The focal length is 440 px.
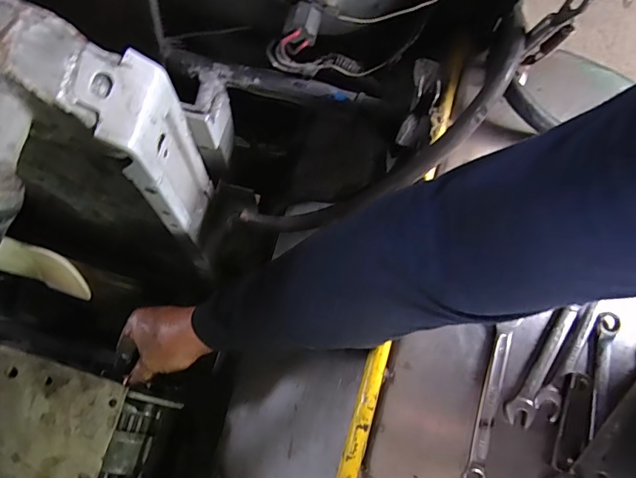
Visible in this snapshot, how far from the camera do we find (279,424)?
445mm

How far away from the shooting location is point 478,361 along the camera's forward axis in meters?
0.384

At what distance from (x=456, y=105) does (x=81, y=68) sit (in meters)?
0.337

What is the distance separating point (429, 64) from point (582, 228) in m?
0.281

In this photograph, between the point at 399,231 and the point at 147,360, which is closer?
the point at 399,231

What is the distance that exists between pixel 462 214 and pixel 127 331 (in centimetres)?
37.7

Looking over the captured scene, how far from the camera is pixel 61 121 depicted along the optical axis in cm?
32.6

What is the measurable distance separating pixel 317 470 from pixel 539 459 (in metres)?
0.187

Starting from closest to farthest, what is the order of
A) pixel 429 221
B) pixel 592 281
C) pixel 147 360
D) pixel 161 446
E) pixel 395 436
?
pixel 592 281
pixel 429 221
pixel 395 436
pixel 147 360
pixel 161 446

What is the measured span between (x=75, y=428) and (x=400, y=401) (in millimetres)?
349

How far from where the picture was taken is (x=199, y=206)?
0.532 metres

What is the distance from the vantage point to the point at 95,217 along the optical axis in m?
0.588

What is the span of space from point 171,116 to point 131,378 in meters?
0.296

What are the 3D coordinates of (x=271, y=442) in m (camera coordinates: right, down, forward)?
(-0.050, 0.216, 0.444)

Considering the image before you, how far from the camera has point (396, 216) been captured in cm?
29.9

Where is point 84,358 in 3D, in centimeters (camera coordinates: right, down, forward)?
(-30.3, 15.5, 53.0)

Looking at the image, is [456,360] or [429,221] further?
[456,360]

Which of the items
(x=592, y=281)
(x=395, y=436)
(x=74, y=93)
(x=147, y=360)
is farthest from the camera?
(x=147, y=360)

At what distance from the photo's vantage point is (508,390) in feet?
1.227

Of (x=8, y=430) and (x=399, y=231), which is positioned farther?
(x=8, y=430)

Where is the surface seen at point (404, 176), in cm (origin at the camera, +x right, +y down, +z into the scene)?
(7.6, -5.4, 41.7)

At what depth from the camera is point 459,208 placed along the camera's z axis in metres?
0.269

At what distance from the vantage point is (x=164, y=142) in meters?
0.408
